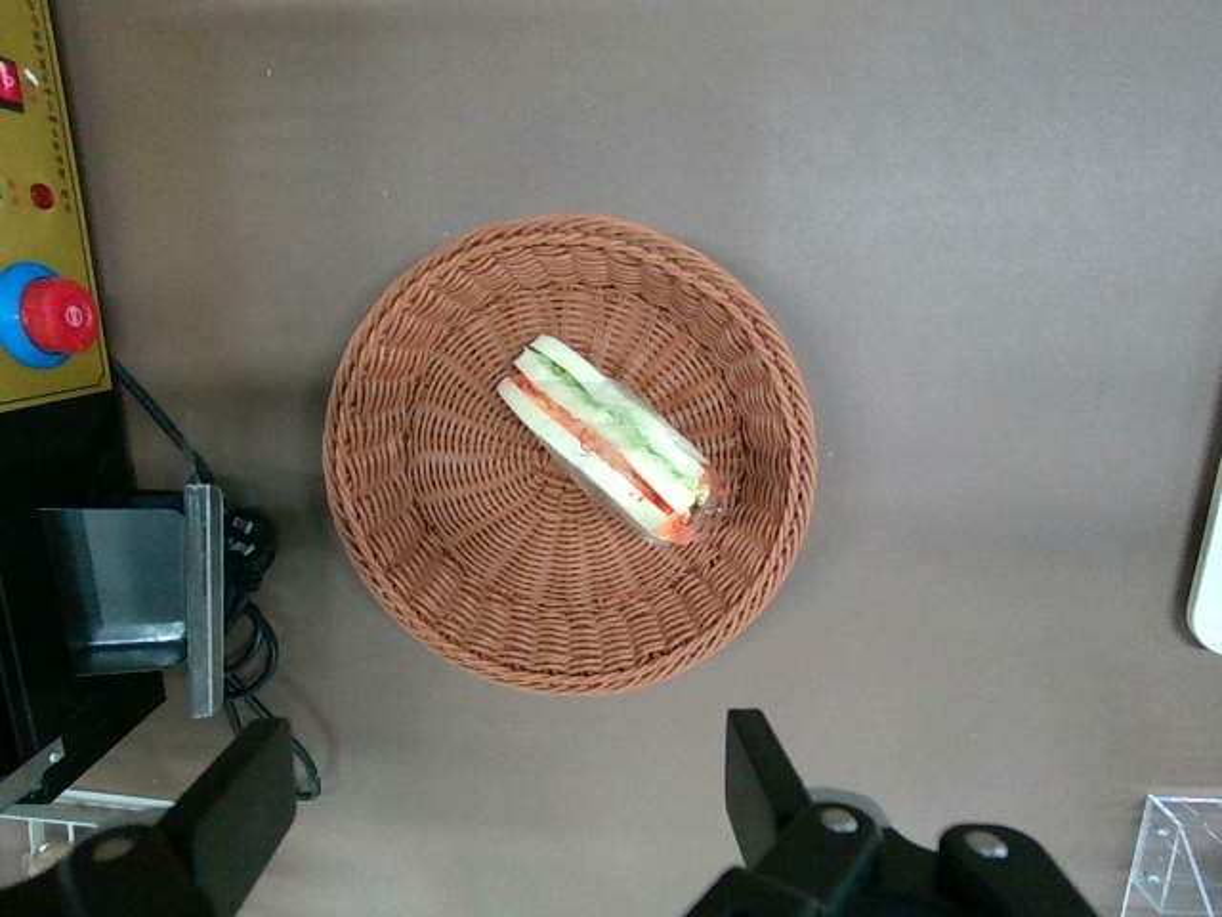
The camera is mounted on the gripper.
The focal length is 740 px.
Operator: will need to grip the basket, how wide is it
Tell me briefly.
Robot: I'd put it at 0.292m.
Operator: Checking: how far is the basket from my camera right now? Tell me briefly.
Robot: Somewhere near 0.485m.
